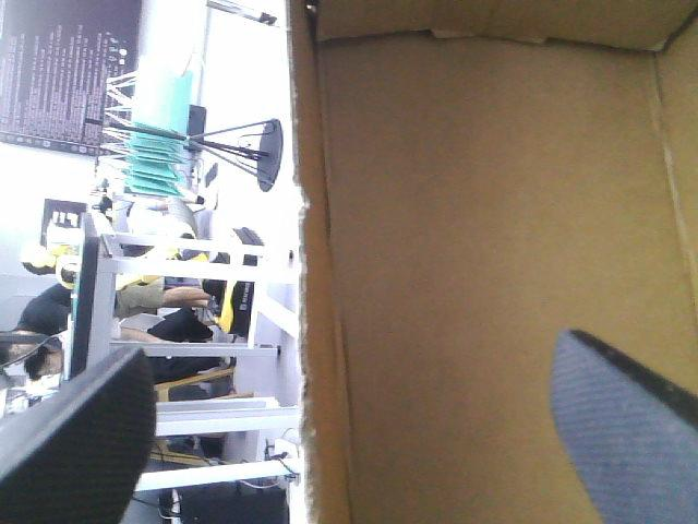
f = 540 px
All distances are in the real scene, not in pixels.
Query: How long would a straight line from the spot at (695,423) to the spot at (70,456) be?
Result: 96 mm.
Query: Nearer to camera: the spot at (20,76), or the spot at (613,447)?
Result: The spot at (613,447).
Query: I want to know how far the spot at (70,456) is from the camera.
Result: 88 mm.
